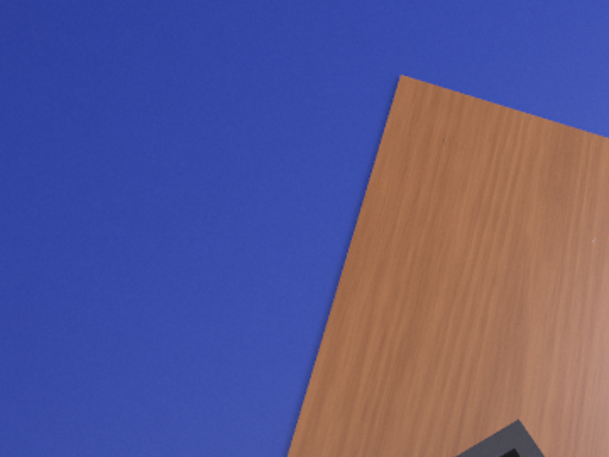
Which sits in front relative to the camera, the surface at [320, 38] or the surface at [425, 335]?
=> the surface at [425, 335]
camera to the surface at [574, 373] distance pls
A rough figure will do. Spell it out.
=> thirty-one centimetres
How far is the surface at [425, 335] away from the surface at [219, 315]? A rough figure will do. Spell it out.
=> seven centimetres
